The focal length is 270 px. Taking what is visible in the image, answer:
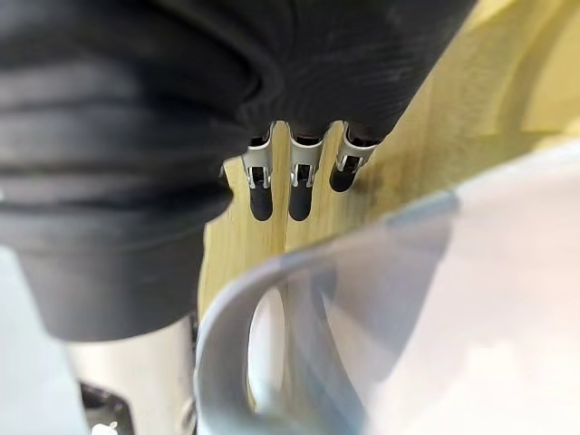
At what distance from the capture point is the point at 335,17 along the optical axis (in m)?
0.044

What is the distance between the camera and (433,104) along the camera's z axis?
4.80 inches

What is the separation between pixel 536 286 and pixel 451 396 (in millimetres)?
58

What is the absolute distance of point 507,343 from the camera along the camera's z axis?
0.112m

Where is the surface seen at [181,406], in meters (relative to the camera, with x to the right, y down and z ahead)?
(-0.023, 0.041, 0.062)

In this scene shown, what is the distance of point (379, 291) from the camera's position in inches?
5.47

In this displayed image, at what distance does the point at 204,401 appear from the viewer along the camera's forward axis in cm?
11.5

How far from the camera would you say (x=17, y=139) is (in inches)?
1.52

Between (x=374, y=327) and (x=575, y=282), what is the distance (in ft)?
0.267

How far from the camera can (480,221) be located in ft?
0.396

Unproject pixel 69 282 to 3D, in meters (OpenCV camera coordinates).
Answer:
(-0.035, 0.009, 0.045)

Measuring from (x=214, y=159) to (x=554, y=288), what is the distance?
0.136 metres

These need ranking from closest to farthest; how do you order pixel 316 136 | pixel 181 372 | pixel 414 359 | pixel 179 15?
pixel 179 15 < pixel 181 372 < pixel 316 136 < pixel 414 359

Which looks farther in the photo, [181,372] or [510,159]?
[510,159]

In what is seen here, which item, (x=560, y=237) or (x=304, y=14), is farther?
(x=560, y=237)

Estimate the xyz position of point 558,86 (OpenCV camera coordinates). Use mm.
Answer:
(97, -49, 94)

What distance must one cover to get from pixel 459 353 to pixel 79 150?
15.0cm

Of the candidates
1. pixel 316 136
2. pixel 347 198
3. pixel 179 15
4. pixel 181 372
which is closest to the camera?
pixel 179 15

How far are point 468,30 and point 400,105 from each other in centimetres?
7.3

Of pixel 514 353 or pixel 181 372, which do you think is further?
pixel 514 353

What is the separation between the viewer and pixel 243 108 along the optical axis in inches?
2.42

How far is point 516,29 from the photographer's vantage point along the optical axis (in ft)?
0.323

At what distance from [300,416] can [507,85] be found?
181 mm
